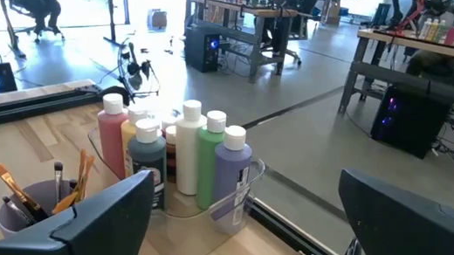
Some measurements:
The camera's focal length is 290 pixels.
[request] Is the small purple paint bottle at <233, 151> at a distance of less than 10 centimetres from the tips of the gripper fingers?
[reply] No
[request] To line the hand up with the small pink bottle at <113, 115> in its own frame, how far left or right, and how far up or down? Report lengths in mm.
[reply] 180 millimetres to the left, then 63 millimetres down
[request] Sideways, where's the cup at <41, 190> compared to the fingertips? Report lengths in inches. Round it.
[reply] 8 inches to the left
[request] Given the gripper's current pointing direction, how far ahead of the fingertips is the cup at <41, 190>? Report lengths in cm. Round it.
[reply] Roughly 17 centimetres
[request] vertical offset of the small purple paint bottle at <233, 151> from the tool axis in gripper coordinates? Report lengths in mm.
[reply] 90 millimetres down
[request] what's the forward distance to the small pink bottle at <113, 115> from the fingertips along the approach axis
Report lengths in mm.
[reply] Roughly 308 millimetres
